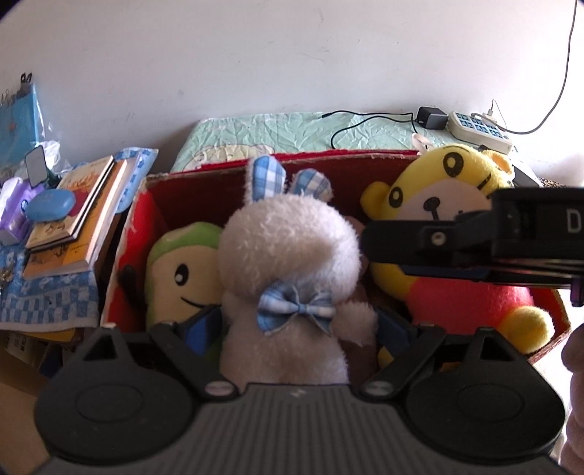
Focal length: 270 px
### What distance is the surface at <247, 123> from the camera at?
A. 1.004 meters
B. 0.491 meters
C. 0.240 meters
B

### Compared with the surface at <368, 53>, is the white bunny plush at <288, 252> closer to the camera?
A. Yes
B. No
A

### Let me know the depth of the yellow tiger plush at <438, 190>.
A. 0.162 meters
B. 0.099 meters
A

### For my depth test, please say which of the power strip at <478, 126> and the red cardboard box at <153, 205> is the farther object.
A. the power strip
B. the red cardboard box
A

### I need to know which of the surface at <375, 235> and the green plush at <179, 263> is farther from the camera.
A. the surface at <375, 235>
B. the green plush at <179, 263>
B

